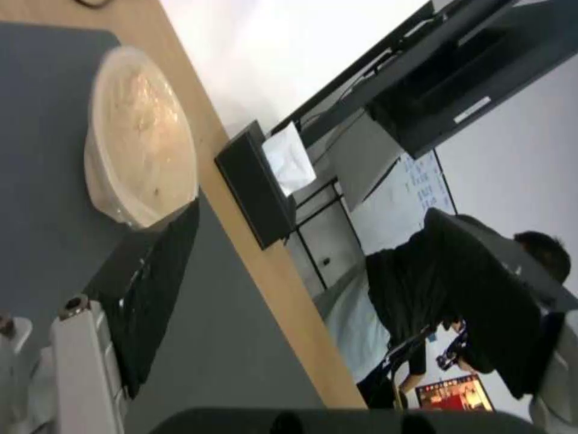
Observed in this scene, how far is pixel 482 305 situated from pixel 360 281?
1380 mm

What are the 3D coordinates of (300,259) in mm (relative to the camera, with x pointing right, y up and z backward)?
(137, -330, -3060)

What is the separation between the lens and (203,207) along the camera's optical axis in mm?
519

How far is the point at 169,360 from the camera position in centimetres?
33.2

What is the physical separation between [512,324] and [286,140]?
61.1cm

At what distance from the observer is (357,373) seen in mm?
1322

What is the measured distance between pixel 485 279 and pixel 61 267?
31.7 cm

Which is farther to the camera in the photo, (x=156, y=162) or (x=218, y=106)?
(x=218, y=106)

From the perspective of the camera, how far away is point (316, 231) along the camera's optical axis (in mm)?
2998

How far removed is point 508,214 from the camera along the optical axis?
2721 millimetres

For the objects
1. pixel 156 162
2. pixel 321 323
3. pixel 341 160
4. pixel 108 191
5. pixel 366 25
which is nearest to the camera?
pixel 108 191

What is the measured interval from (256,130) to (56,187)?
1.404 ft

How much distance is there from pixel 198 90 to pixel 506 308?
712mm

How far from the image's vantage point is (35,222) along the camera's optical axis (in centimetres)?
25.6

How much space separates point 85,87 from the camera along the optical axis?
0.366 metres

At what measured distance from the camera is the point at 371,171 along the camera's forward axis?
178.2 cm

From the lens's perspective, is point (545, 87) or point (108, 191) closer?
point (108, 191)

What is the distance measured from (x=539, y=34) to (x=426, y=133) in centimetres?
30.0

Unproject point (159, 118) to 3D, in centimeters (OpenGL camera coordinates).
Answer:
(-17.5, 10.1, -39.9)

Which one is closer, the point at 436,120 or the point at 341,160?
the point at 436,120

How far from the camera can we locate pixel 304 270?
308.5cm

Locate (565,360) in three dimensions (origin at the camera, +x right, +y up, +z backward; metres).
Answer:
(0.067, -0.026, -0.070)

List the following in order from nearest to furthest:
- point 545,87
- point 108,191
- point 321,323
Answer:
point 108,191 < point 321,323 < point 545,87
